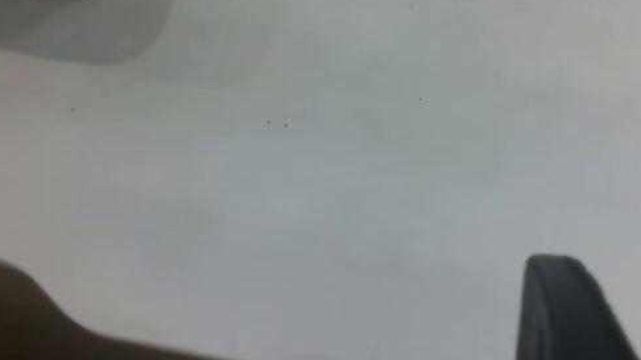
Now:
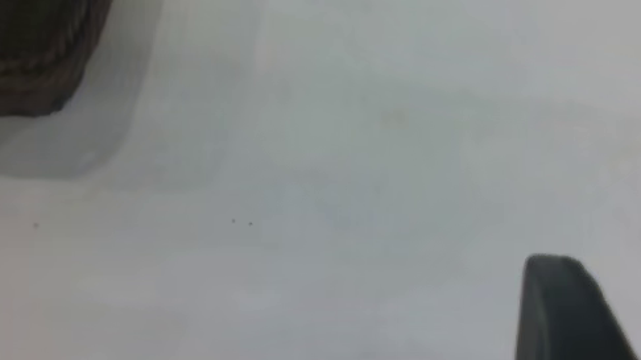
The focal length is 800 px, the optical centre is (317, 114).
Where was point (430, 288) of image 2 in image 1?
[466, 204]
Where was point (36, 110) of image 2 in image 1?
out of view
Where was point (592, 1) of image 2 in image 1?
out of view
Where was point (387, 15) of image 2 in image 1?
out of view
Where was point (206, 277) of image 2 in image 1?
[239, 176]
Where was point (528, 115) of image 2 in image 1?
[587, 32]
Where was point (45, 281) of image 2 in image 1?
[78, 167]
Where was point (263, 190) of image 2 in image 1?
[301, 92]
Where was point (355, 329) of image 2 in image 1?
[386, 239]
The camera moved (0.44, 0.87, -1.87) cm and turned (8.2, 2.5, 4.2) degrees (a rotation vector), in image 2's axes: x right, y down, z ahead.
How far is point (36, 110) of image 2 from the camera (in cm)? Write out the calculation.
Same point in image 1: out of view, so can't triangulate
Estimated depth ~ 45.7 cm
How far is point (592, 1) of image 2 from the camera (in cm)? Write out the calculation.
Same point in image 1: out of view, so can't triangulate
Estimated depth ~ 55.8 cm
